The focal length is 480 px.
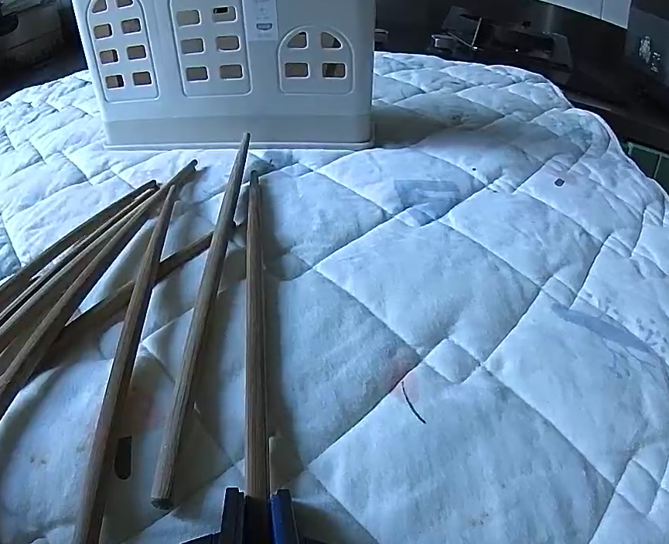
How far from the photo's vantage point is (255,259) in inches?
7.84

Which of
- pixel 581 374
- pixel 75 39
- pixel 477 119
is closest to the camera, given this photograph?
pixel 581 374

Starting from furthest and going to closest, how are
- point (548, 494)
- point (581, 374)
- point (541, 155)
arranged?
point (541, 155) > point (581, 374) > point (548, 494)

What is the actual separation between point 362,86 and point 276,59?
0.177 feet

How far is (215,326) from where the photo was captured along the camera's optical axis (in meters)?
0.171

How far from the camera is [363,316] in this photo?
179mm

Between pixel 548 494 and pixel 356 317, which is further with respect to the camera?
pixel 356 317

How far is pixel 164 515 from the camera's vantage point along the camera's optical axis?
111 millimetres

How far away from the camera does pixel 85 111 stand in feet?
1.353

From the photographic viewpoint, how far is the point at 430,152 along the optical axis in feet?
1.016

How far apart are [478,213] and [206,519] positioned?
0.201 m

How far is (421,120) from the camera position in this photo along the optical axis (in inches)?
14.22

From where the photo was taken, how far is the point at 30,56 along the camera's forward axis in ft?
2.714

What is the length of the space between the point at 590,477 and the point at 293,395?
0.337 feet

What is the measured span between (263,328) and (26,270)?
0.121m

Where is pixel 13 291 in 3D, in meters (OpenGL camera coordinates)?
(-0.144, -0.002, -0.182)

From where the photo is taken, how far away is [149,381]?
14.9 centimetres

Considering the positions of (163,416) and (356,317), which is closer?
(163,416)

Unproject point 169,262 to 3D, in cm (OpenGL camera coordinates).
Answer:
(-7.1, 0.6, -20.0)

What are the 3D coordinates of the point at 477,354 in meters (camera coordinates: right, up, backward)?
(0.053, -0.028, -0.167)

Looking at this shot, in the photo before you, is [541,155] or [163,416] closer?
[163,416]

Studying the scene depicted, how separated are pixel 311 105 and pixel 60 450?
244 millimetres
